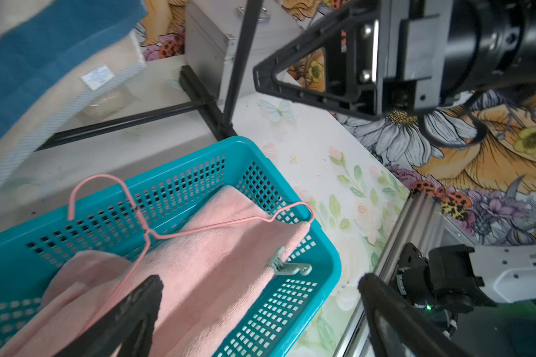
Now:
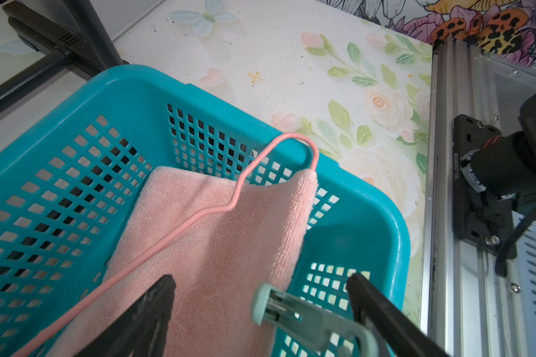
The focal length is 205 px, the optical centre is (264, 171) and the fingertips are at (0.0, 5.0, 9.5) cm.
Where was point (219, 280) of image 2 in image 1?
[242, 256]
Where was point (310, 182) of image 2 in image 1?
[305, 228]
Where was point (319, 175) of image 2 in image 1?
[311, 227]
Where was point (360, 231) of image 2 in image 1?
[320, 267]
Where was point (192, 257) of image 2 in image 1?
[232, 239]
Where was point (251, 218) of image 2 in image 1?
[268, 234]
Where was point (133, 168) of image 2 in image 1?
[212, 177]
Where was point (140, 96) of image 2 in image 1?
[242, 151]
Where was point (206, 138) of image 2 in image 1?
[262, 184]
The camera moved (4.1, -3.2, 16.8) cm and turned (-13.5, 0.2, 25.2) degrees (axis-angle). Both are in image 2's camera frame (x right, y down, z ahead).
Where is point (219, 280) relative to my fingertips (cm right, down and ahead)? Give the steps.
Same point in image 1: (242, 256)
Lens distortion: small
Corrected for the turn = (242, 256) rotated by (13.5, -0.2, -25.2) degrees = (268, 206)
Parallax in y = 206 - 280 = -74 px
Pixels from centre = 206 - 171 = 35 px
Depth = (focal length · move down - pixels from centre · move ahead) / parallax = (205 · (-3.2) - 35 · 16.8) / (-74) = (-656 - 588) / (-74) = -1244 / (-74) = 16.8 cm
Right of the camera ≈ -3.6 cm
Down from the camera ≈ 8.4 cm
Offset = (right, down, depth) - fingertips = (-3.6, 8.4, 16.8) - (0.0, 5.0, 9.5) = (-3.6, 3.4, 7.3) cm
Would the fingertips close on that exact spot? no
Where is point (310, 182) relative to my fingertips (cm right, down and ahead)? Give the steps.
Same point in image 1: (305, 228)
Lens distortion: small, but non-square pixels can throw off triangulation
Depth by eye ≈ 13.8 cm
Right of the camera = (x - centre x) · depth / focal length = (310 - 264) · 13.8 / 205 = 3.1 cm
Down from the camera = (y - centre y) · depth / focal length = (182 - 171) · 13.8 / 205 = 0.7 cm
Offset = (right, down, depth) - fingertips = (3.1, 0.7, 13.8) - (0.0, 5.0, 9.5) = (3.1, -4.3, 4.3) cm
Would the fingertips close on that exact spot? no
